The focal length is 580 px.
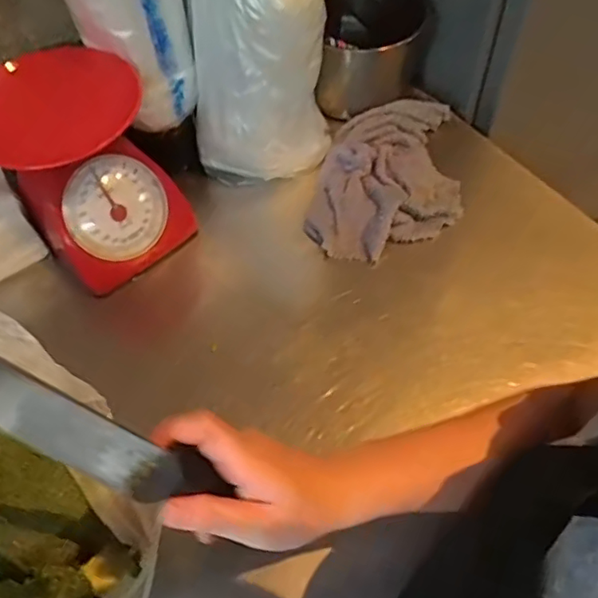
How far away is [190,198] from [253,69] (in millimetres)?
234

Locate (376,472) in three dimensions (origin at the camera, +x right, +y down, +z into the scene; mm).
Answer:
(48, 108, 361)

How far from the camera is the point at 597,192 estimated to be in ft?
4.080

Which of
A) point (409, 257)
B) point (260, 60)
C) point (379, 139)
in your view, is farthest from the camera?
point (379, 139)

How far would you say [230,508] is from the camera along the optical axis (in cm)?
30.1

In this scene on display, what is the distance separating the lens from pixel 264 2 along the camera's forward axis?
486 mm

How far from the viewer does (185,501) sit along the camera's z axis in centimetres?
29.5

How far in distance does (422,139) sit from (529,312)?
0.255 metres

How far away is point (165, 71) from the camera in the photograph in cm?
57.9

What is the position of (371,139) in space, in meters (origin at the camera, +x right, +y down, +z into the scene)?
(0.086, -0.189, 0.692)

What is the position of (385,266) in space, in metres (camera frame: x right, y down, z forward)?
(0.090, -0.034, 0.607)

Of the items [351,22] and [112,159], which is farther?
[351,22]

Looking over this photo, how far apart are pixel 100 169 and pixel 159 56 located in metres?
0.126

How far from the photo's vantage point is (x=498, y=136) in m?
1.025

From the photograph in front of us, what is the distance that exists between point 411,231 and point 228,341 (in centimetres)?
41.4

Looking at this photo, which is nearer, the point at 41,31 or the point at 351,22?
the point at 41,31

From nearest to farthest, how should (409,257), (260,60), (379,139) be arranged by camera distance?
1. (260,60)
2. (409,257)
3. (379,139)

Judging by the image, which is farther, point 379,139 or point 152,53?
point 379,139

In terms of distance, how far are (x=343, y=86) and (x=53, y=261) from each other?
393 millimetres

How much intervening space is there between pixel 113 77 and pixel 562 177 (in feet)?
3.042

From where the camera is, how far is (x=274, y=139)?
633 millimetres

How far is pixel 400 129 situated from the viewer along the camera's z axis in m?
0.687

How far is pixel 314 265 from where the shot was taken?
0.832m
